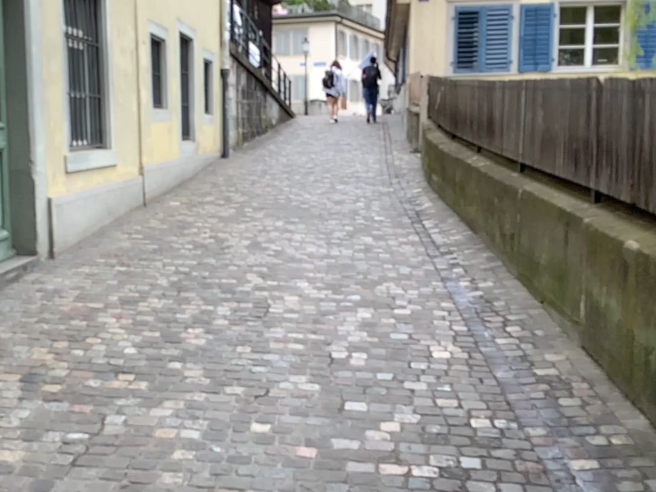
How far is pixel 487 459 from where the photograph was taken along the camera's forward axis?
3.57 m

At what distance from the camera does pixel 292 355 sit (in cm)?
472

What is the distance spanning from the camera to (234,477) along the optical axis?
3302mm

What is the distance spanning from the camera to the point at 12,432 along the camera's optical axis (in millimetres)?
3571

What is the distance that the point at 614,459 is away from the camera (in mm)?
3588

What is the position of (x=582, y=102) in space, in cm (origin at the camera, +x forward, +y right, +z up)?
(489, 127, 72)

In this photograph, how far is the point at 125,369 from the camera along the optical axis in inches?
173

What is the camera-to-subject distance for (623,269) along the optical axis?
4188mm

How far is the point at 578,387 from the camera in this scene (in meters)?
4.36

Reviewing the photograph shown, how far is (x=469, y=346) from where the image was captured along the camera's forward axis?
16.3 feet
